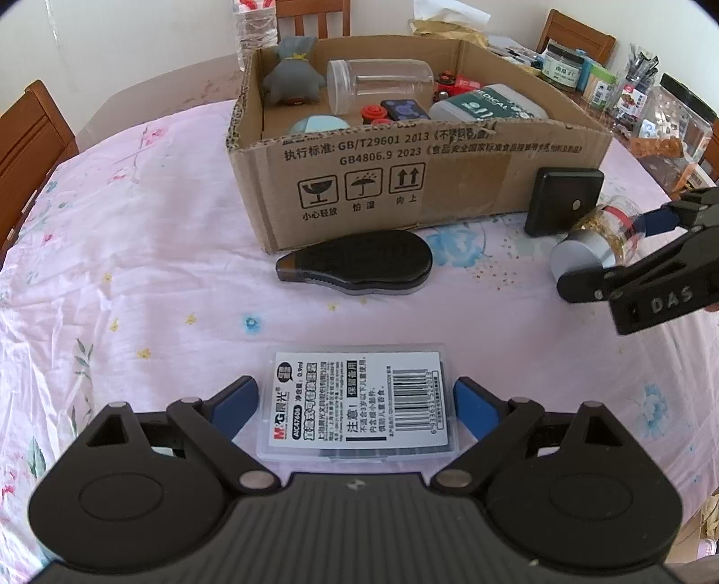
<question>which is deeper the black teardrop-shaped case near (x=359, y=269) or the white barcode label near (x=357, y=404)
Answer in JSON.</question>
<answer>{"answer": "black teardrop-shaped case"}</answer>
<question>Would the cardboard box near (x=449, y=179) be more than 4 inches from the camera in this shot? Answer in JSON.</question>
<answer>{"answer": true}</answer>
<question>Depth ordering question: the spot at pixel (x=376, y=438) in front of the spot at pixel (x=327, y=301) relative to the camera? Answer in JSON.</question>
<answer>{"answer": true}</answer>
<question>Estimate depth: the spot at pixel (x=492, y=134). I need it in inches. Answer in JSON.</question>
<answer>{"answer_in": 6.1}</answer>
